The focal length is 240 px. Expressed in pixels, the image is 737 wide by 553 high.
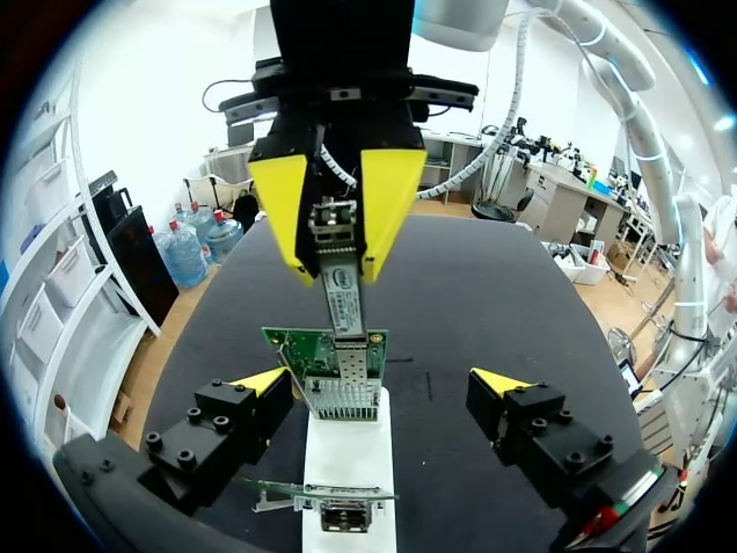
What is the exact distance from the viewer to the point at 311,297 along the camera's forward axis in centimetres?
34.5

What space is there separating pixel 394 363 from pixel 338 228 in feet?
0.716

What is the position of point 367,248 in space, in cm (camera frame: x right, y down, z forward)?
(0.0, -1.0, 9.1)

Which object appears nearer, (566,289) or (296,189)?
(296,189)

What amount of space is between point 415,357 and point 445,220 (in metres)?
0.374

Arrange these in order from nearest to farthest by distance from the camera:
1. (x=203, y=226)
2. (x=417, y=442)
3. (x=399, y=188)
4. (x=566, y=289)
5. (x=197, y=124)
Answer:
1. (x=399, y=188)
2. (x=417, y=442)
3. (x=566, y=289)
4. (x=203, y=226)
5. (x=197, y=124)

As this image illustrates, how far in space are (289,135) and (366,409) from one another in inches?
7.81

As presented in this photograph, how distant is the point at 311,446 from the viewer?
0.573ft

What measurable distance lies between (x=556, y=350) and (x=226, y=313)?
1.589 feet

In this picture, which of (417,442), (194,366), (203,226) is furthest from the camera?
(203,226)

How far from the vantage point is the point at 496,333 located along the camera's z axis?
0.292 m

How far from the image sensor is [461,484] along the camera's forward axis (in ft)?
0.501

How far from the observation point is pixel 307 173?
10.2 centimetres

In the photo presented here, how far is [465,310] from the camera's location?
1.074ft

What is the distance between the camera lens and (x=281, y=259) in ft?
1.358

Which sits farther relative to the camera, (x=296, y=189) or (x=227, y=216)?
(x=227, y=216)

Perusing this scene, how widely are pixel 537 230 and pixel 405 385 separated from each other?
75.05 inches

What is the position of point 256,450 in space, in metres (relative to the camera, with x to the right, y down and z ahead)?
(-0.042, 0.063, 0.066)

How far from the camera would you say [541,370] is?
0.240 m

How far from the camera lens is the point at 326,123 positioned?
118mm

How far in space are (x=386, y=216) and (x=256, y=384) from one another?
87 millimetres

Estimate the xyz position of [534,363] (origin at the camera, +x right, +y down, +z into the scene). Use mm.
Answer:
(216, 113, 250)

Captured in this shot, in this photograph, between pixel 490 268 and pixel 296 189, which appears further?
pixel 490 268
